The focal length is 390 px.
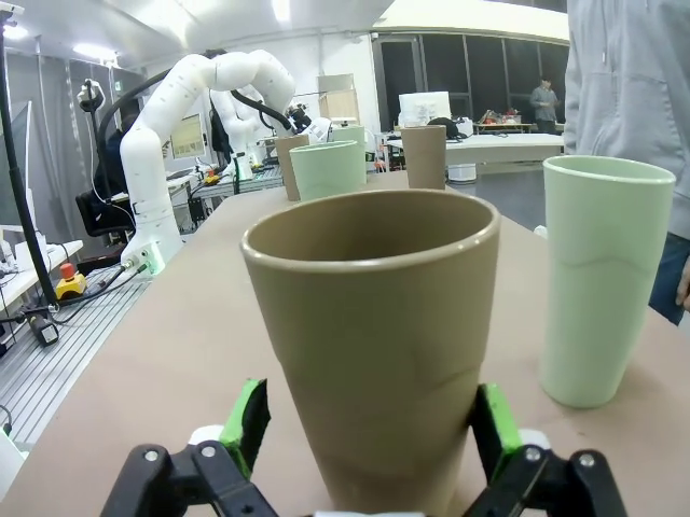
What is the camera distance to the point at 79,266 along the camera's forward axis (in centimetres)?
211.9

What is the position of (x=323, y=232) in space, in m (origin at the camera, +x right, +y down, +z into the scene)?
(-0.007, -0.015, 0.133)

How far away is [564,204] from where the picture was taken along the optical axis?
19.0cm

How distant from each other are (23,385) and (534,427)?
2.668 ft

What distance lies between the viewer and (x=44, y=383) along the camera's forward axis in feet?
1.770

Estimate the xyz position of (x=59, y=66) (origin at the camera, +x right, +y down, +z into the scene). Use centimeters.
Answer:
(-349.7, -255.0, 331.1)

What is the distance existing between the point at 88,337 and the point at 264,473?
689 millimetres

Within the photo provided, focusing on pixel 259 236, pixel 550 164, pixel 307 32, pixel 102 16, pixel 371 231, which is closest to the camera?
pixel 259 236

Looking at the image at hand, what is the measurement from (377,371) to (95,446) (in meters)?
0.275

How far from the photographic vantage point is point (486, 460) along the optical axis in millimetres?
102

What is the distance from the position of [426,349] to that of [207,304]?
41.3cm

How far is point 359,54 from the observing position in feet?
17.836

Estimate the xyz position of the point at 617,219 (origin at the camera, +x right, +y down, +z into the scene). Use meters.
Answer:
(0.142, -0.029, 0.166)

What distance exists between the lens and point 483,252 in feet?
0.280

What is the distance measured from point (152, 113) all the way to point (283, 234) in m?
0.947

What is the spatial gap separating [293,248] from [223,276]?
0.439 m

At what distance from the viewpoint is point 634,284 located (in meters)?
0.177

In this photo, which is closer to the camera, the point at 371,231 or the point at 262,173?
the point at 371,231

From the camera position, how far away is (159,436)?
0.818 ft

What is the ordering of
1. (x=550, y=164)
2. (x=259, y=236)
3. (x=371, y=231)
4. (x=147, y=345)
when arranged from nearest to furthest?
(x=259, y=236), (x=371, y=231), (x=550, y=164), (x=147, y=345)

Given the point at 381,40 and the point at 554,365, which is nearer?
the point at 554,365

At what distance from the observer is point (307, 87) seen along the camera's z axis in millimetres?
5595

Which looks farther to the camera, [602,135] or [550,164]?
[602,135]
